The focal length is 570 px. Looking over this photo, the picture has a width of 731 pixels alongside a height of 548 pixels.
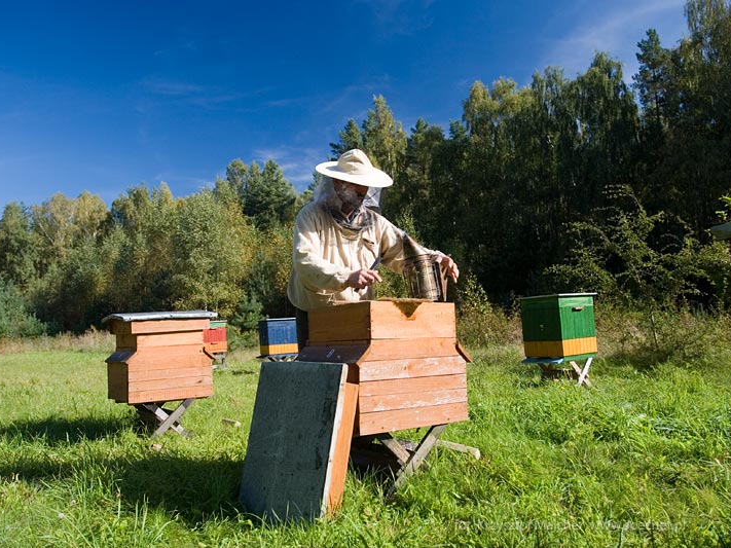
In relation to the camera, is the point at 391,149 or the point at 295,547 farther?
the point at 391,149

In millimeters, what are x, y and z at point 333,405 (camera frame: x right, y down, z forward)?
(-161, 664, 2878)

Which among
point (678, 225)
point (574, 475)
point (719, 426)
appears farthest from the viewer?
point (678, 225)

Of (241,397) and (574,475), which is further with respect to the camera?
(241,397)

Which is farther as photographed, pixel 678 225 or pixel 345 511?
pixel 678 225

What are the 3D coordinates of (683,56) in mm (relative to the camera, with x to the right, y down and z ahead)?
(14061, -9656, 25676)

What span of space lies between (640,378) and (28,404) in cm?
801

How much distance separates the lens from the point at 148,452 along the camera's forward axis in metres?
4.52

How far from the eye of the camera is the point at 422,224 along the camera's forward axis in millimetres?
32251

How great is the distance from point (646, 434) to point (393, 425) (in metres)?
2.29

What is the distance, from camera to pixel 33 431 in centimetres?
551

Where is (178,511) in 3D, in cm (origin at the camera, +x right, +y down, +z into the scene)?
(-104, 132, 316)

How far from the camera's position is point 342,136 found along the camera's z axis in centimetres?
3476

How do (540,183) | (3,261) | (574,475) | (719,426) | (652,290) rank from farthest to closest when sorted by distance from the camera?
(3,261) → (540,183) → (652,290) → (719,426) → (574,475)

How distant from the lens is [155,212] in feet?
120

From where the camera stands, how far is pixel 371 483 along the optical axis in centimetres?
334

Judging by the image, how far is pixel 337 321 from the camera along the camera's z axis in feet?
10.9

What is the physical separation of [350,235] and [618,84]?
1118 inches

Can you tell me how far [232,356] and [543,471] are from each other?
55.9 ft

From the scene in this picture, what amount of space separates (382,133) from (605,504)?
108 feet

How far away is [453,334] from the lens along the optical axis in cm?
344

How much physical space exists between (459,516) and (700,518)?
1123 mm

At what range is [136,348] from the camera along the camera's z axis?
17.3ft
